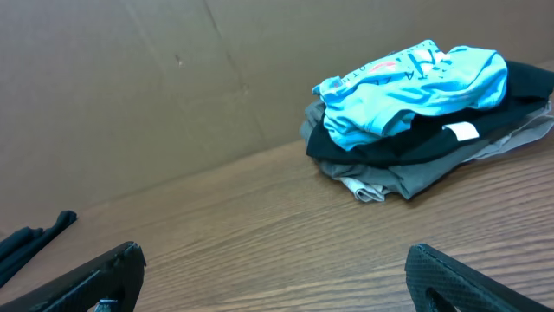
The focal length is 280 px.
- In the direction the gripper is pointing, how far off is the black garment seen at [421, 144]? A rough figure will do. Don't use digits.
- Ten inches
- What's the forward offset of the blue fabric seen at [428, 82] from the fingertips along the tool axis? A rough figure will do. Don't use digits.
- Eleven inches
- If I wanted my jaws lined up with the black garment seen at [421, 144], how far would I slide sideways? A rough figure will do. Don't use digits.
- Seven inches to the right
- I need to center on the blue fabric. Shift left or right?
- Right
